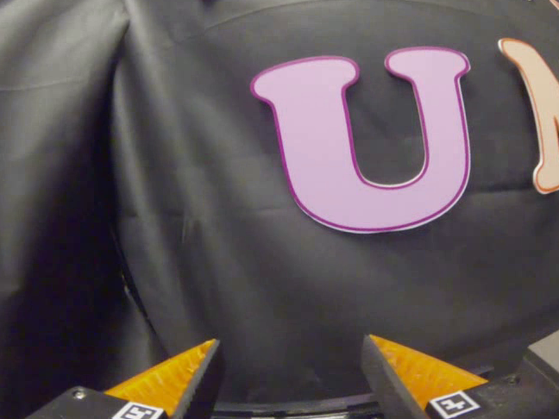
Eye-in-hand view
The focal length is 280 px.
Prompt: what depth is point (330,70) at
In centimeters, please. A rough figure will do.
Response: ~34 centimeters.

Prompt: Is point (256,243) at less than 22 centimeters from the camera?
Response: No.

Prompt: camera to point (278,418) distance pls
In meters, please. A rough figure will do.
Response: ~0.15 meters.

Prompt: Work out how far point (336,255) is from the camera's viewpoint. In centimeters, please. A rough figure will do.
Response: ~39 centimeters.

